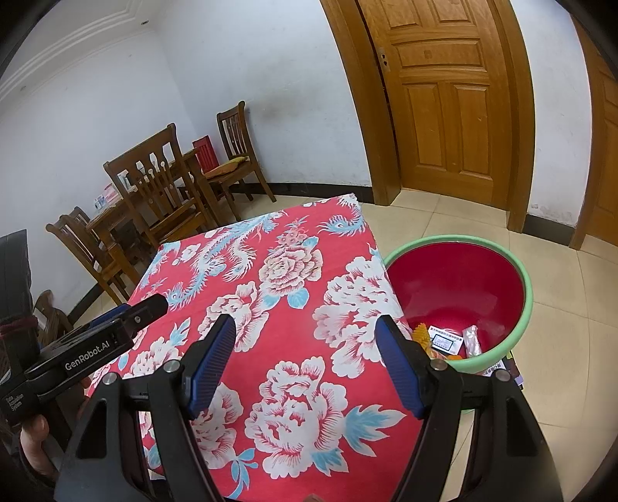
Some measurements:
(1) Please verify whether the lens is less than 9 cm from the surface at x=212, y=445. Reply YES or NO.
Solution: NO
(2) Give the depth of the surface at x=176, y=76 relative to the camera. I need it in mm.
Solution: 1799 mm
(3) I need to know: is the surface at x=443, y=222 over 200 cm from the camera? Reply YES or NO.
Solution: NO
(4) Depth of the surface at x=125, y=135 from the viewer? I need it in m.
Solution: 1.701 m
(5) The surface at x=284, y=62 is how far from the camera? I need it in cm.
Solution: 116.4 cm
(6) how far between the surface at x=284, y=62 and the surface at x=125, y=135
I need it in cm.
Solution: 184.2 cm
